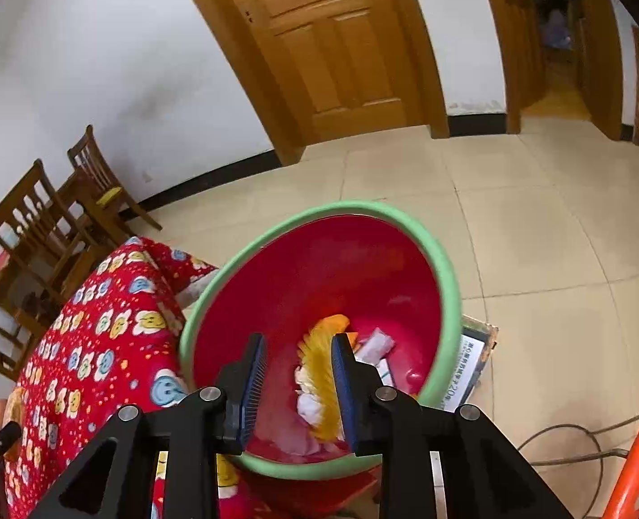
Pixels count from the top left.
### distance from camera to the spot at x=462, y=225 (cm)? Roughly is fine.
88 cm

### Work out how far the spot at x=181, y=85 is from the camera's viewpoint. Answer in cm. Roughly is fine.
123 cm

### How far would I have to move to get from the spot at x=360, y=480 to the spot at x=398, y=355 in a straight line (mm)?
201 mm

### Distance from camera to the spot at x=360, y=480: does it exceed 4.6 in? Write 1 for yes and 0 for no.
1

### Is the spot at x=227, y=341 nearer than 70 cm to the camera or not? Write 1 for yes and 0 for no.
1

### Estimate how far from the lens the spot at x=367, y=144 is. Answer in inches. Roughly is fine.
58 in

